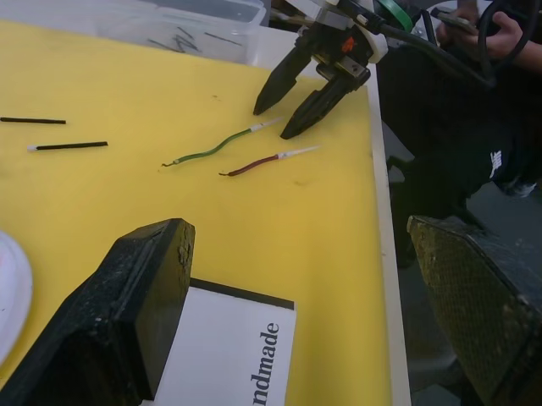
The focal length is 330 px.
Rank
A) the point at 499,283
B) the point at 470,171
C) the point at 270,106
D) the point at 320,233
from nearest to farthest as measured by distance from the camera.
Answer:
the point at 499,283 → the point at 320,233 → the point at 270,106 → the point at 470,171

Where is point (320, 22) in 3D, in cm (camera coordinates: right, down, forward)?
(3.6, -13.7, 24.7)

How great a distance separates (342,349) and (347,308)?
24mm

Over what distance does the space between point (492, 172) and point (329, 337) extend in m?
0.87

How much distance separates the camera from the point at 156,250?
0.07 meters

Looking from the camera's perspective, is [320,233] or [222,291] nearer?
[222,291]

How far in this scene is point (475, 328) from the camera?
2.68 inches

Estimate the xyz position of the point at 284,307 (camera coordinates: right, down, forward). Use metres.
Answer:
(0.006, 0.053, 0.171)

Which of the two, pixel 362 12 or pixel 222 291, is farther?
pixel 362 12

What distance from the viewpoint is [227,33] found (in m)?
0.38

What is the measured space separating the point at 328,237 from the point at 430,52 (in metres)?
0.15

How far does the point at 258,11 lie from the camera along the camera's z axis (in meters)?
0.39

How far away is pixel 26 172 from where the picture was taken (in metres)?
0.21

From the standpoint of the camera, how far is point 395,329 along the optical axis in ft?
0.60

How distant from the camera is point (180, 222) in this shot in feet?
0.29

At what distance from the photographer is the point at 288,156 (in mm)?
265

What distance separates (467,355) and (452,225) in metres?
0.03

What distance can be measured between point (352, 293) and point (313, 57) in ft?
0.65

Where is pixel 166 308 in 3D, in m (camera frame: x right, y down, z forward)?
(-0.023, 0.022, 0.072)

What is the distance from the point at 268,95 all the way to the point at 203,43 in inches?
6.23

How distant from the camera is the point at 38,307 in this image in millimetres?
158

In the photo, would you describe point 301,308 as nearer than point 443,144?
Yes

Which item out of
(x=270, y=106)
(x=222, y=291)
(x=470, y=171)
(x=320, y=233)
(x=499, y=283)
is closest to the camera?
(x=499, y=283)
